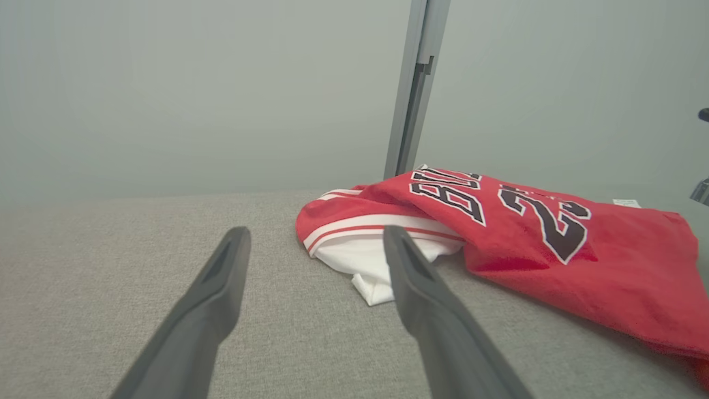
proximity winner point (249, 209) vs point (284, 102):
point (249, 209)
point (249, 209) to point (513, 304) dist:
257 millimetres
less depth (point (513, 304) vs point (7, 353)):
point (7, 353)
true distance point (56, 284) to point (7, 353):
60 millimetres
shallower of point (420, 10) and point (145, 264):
point (145, 264)
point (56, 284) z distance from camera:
228 millimetres
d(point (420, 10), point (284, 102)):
295 millimetres
